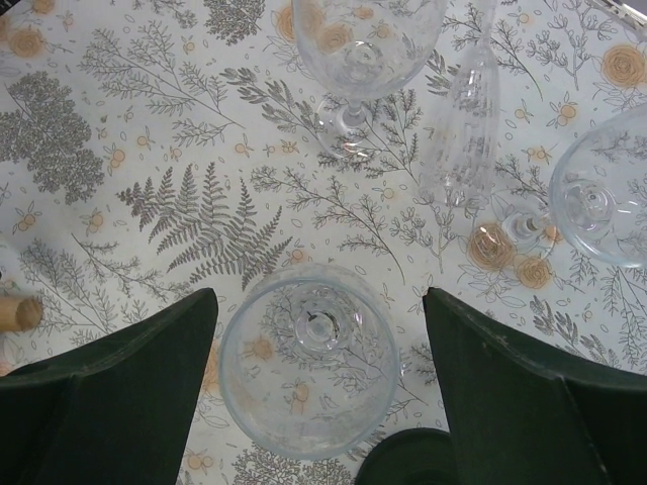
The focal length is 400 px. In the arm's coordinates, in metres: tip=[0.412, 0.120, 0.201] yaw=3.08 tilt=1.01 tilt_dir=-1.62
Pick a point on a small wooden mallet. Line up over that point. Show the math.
Small wooden mallet: at (21, 313)
Going straight down, the gripper lands at: (327, 300)
Error right in the picture ≈ -0.246 m
Error up in the picture ≈ -0.012 m
Picture right, in the arm's axes = (cos(yaw), sin(yaw)) = (cos(3.08), sin(3.08)) = (-0.998, 0.062)
Picture up, in the arm's axes = (-sin(yaw), cos(yaw)) = (-0.062, -0.998)
Move = error right * picture right + error up * picture up = -0.246 * (-0.998, 0.062) + (-0.012) * (-0.062, -0.998) = (0.246, -0.003) m
Goal = tip + move = (0.412, 0.120) + (0.246, -0.003) = (0.658, 0.117) m
Distance to move = sqrt(0.246^2 + (-0.003)^2) = 0.246 m
Lined up already (within 0.02 m)? 0.246 >= 0.02, so no
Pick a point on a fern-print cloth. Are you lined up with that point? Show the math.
Fern-print cloth: at (167, 172)
Going straight down, the gripper lands at: (327, 300)
Error right in the picture ≈ -0.139 m
Error up in the picture ≈ 0.111 m
Picture right, in the arm's axes = (cos(yaw), sin(yaw)) = (cos(3.08), sin(3.08)) = (-0.998, 0.062)
Picture up, in the arm's axes = (-sin(yaw), cos(yaw)) = (-0.062, -0.998)
Move = error right * picture right + error up * picture up = -0.139 * (-0.998, 0.062) + 0.111 * (-0.062, -0.998) = (0.132, -0.119) m
Goal = tip + move = (0.412, 0.120) + (0.132, -0.119) = (0.544, 0.001) m
Distance to move = sqrt(0.132^2 + (-0.119)^2) = 0.178 m
Lined up (within 0.02 m)? 0.178 >= 0.02, so no
